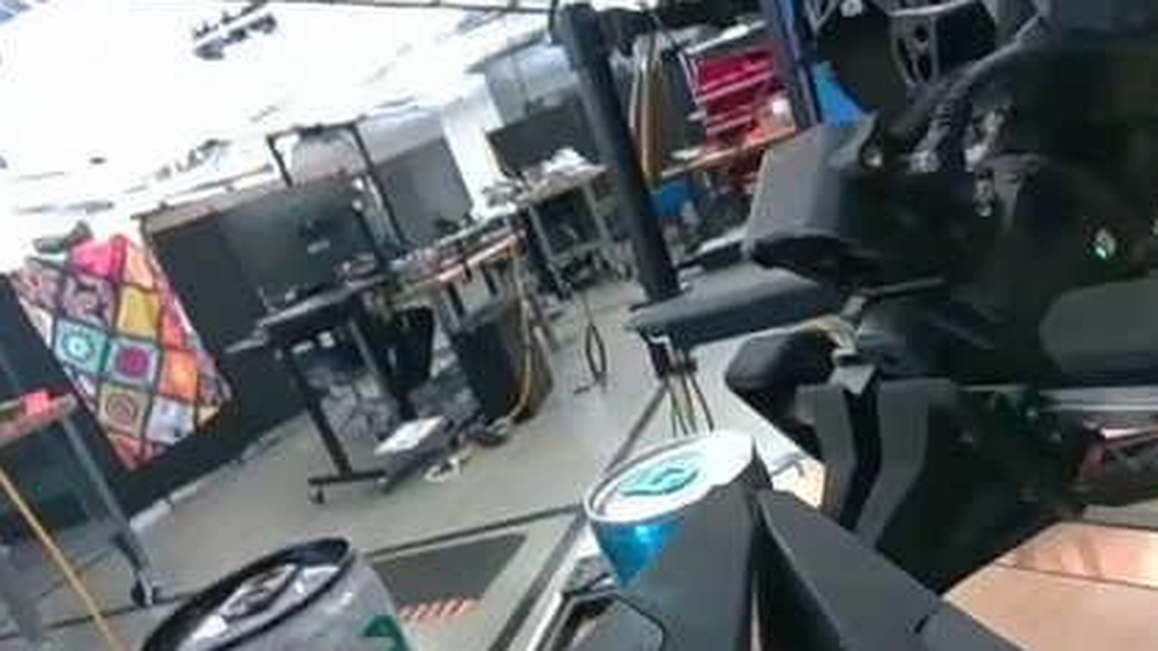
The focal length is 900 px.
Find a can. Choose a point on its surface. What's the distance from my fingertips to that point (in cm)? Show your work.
Where the fingertips would meet: at (753, 525), depth: about 11.0 cm
Can: at (283, 638), depth: about 19.8 cm
Ahead = object depth - fingertip depth = 19.8 - 11.0 = 8.8 cm
Right of the fingertips: about -9.6 cm
Down from the fingertips: about 4.1 cm
Total distance = sqrt(ahead^2 + right^2 + down^2) = sqrt(8.8^2 + (-9.6)^2 + 4.1^2) = 13.7 cm
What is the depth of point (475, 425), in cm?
457.9
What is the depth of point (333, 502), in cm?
441.7
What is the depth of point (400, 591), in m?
3.17
